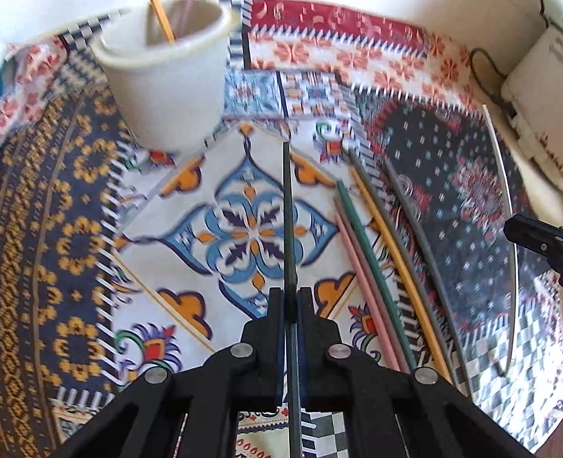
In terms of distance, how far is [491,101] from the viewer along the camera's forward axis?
0.328 metres

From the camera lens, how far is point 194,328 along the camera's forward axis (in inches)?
6.12

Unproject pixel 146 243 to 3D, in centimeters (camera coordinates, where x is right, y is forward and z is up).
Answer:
(-9.0, 16.9, -1.0)

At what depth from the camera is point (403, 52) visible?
1.006 feet

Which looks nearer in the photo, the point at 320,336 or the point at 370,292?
the point at 320,336

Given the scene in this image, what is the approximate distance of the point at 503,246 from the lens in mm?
218

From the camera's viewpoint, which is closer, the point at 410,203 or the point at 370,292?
the point at 370,292

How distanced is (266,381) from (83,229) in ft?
0.563

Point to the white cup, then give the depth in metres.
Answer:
[168,85], 0.136 metres

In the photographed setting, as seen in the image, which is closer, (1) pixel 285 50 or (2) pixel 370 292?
(2) pixel 370 292

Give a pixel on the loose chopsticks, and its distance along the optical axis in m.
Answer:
[374, 265], 0.184 m

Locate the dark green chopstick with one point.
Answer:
(288, 224)

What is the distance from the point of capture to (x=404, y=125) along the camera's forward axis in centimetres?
25.2

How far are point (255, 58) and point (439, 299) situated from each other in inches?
11.36

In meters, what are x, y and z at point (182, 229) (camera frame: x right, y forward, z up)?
(-0.066, 0.177, 0.000)

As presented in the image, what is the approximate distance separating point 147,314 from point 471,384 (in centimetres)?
25.2

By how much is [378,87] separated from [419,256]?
0.192 m

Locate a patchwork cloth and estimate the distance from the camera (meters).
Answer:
[64,252], 0.155 meters

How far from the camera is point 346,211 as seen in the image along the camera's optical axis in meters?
0.200

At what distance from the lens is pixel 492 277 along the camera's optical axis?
202 millimetres

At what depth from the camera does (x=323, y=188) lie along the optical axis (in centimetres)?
20.5
